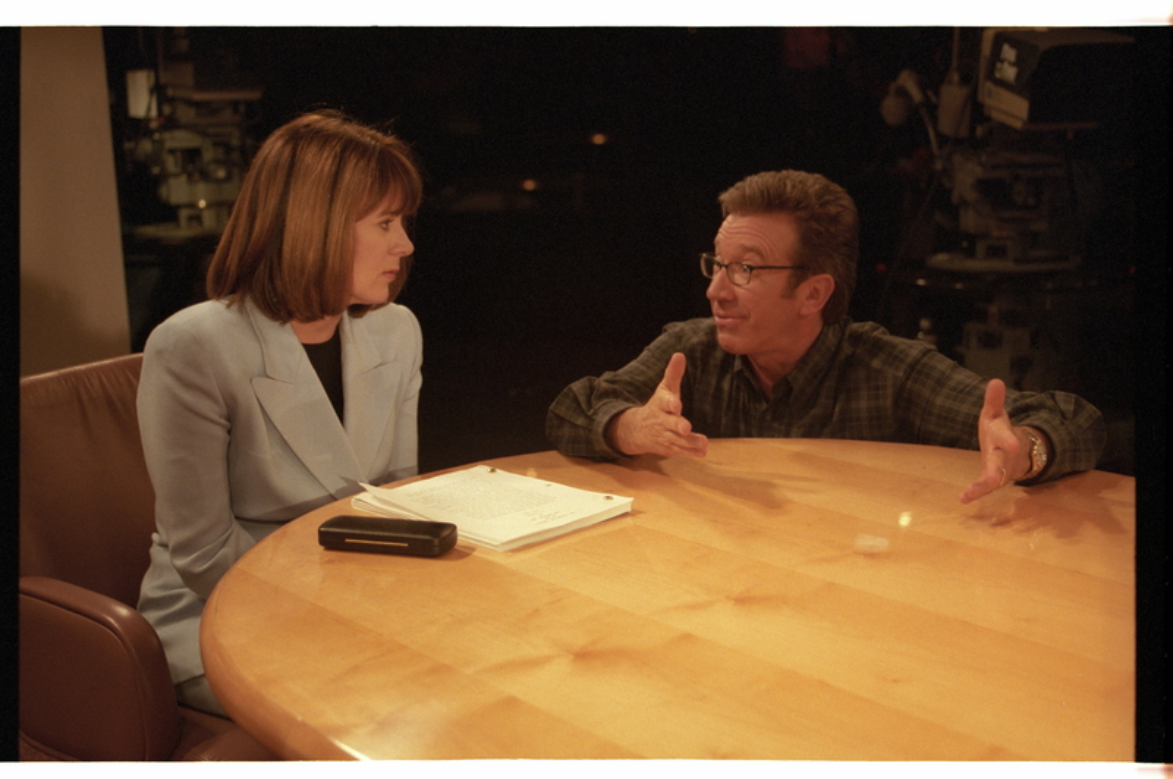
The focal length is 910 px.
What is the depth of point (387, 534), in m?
1.14
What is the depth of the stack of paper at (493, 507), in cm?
128.2
